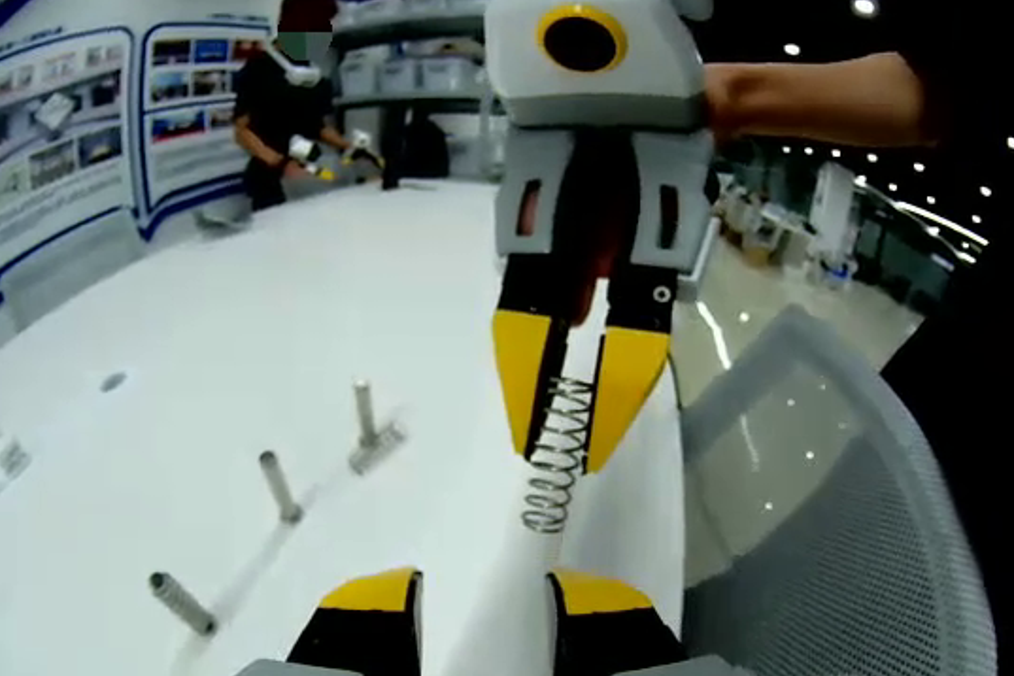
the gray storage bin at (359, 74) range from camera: 201.2 centimetres.
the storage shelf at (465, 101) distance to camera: 201.2 centimetres.
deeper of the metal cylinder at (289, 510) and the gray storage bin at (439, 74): The gray storage bin.
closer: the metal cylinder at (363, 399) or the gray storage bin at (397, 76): The metal cylinder.
